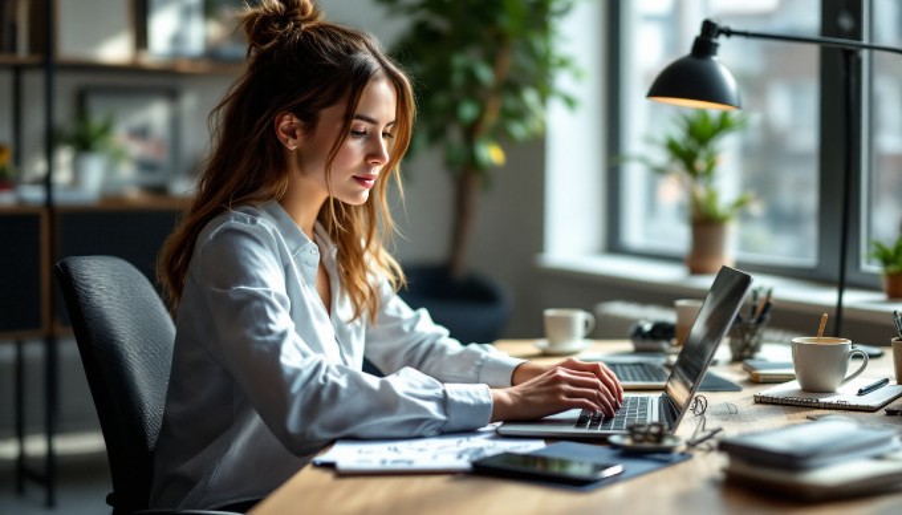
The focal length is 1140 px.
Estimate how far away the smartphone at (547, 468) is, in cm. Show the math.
Edges: (475, 460), (614, 476)
Real span parallel to the image plane ≈ 16.0 cm
Apparent span = √((614 − 475)² + (476 − 460)²) = 140 px
Distance from the camera = focal length × real span / apparent span = 1140 × 16.0 / 140 = 130.3 cm
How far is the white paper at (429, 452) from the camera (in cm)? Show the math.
Edges: (315, 465), (544, 441)
Real span parallel to the image plane ≈ 28.6 cm
Apparent span = √((544 − 315)² + (465 − 441)²) = 230 px
Distance from the camera = focal length × real span / apparent span = 1140 × 28.6 / 230 = 141.8 cm
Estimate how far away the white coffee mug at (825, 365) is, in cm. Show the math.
Edges: (792, 360), (868, 360)
Real span parallel to the image plane ≈ 11.9 cm
Apparent span = 868 − 792 = 76 px
Distance from the camera = focal length × real span / apparent span = 1140 × 11.9 / 76 = 178.5 cm
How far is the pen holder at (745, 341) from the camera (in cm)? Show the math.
Edges: (741, 317), (741, 361)
Real span parallel to the image plane ≈ 8.6 cm
Apparent span = 361 − 317 = 44 px
Distance from the camera = focal length × real span / apparent span = 1140 × 8.6 / 44 = 222.8 cm
